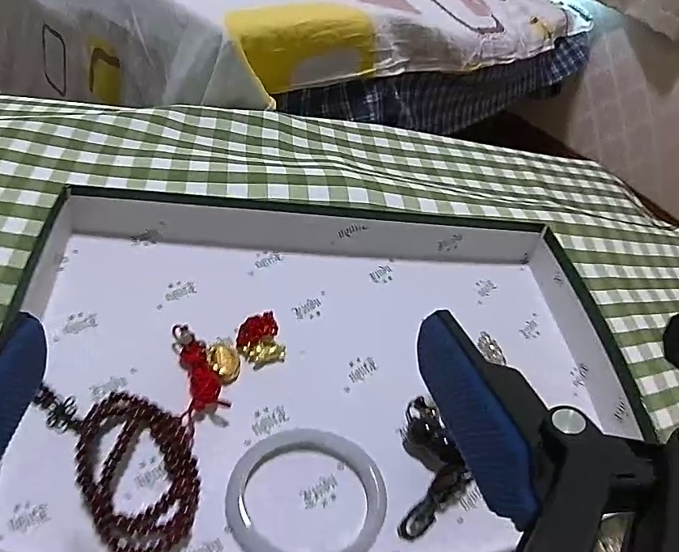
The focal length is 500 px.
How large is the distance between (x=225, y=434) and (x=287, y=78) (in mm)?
397

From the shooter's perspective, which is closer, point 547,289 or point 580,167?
point 547,289

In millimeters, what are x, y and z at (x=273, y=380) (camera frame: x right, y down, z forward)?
(-32, 54, 250)

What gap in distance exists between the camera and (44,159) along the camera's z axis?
31.9 cm

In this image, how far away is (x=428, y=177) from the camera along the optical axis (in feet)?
1.528

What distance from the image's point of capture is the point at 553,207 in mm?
446

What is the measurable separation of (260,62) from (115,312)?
0.313 meters

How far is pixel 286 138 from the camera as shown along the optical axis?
1.450ft

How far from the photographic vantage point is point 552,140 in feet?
5.478

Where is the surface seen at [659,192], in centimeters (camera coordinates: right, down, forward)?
(116.3, -22.6, 150.3)

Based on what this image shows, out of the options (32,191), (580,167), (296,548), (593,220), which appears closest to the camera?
(296,548)

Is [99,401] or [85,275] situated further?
[85,275]

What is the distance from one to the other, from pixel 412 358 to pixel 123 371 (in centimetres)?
15.6

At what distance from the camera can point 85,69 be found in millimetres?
589

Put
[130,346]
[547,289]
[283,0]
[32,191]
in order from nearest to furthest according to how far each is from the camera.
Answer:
1. [130,346]
2. [32,191]
3. [547,289]
4. [283,0]

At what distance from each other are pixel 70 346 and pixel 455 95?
0.804 metres

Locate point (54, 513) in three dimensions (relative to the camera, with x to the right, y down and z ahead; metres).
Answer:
(-0.110, 0.107, 0.168)

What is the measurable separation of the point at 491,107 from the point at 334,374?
0.975 metres

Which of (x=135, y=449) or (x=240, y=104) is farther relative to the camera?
(x=240, y=104)

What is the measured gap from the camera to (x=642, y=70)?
134.4 centimetres

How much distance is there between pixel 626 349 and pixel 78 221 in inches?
15.60

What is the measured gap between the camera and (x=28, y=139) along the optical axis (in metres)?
0.326

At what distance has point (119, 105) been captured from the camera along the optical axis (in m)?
0.570
